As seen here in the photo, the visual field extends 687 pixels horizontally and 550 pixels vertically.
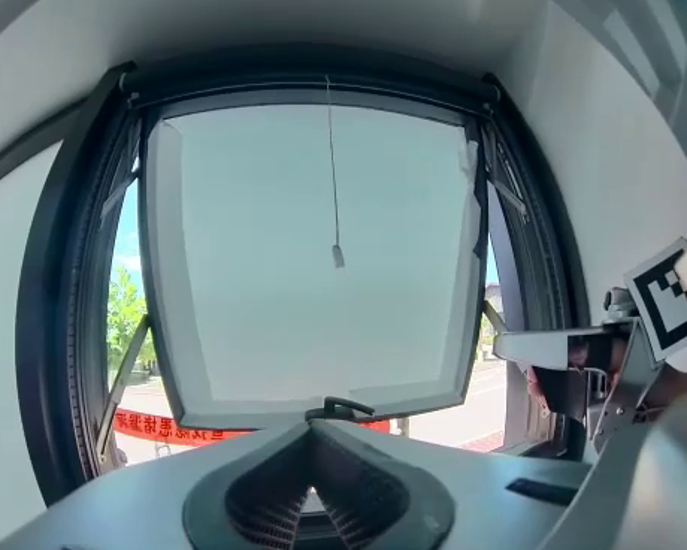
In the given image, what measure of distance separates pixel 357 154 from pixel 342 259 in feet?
0.796

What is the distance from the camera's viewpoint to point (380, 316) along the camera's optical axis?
52.7 cm

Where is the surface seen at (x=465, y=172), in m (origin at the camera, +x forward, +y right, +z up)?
(0.546, 0.317, 0.268)

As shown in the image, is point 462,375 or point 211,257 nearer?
point 211,257

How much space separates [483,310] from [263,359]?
562 mm

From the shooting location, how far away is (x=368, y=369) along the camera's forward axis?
0.530 m

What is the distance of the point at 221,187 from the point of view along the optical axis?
1.430 ft

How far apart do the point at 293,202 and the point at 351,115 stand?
25.6 centimetres

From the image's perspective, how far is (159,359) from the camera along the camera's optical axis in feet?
1.294

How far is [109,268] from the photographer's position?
0.303 metres

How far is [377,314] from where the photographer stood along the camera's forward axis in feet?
1.722

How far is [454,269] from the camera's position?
0.557 meters

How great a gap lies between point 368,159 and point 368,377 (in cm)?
52.2

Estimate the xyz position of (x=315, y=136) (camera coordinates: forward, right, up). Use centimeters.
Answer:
(47.4, -5.5, 31.3)

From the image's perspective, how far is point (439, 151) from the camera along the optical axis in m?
0.534

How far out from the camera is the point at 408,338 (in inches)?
21.53

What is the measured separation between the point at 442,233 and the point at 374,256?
187 mm

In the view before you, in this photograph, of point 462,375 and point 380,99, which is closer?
point 380,99

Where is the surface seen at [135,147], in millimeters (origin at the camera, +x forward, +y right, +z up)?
(333, -423, 290)

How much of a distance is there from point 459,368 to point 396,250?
38.4 centimetres

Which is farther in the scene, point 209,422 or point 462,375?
point 462,375
